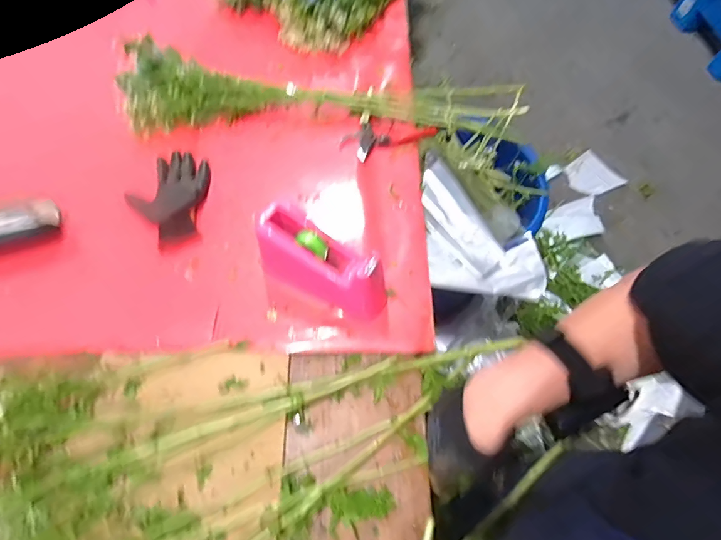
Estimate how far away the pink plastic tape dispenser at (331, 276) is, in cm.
59.1
